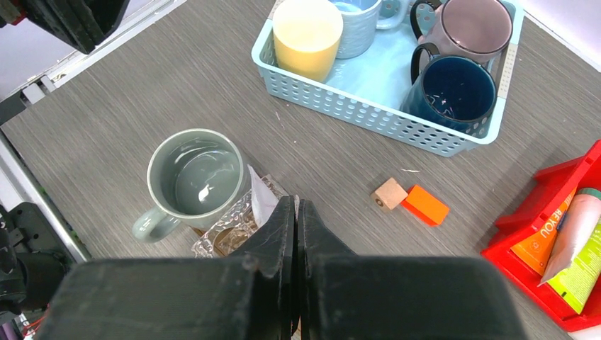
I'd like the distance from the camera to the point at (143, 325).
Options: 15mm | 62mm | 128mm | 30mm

30mm

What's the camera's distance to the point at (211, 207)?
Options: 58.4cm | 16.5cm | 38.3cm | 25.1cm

38.3cm

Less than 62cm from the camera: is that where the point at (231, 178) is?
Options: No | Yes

Yes

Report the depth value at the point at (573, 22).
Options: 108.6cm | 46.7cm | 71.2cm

46.7cm

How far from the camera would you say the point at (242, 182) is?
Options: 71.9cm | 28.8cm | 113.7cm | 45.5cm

28.8cm

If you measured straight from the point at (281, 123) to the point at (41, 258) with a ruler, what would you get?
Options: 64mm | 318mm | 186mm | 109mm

318mm

